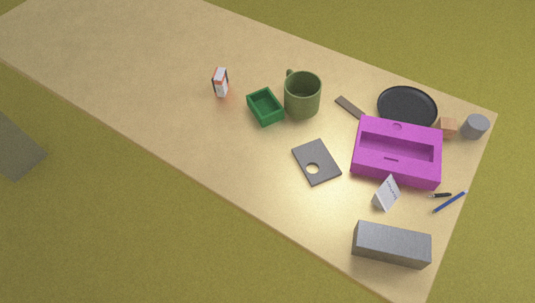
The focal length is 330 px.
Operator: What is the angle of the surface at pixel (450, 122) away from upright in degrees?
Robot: 90
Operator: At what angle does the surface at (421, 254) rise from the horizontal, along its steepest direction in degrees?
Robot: 0
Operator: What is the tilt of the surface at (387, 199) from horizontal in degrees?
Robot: 49
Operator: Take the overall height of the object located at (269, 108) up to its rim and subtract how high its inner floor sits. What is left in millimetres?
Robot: 27
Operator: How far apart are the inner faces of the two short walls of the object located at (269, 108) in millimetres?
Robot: 71
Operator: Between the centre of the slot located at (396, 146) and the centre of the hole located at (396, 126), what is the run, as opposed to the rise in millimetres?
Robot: 51
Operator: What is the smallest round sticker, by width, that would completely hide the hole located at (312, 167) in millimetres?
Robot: 28
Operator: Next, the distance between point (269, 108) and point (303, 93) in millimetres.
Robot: 99
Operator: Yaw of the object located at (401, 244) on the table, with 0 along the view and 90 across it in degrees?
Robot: 72
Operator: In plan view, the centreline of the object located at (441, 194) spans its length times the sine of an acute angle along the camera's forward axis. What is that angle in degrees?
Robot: 4
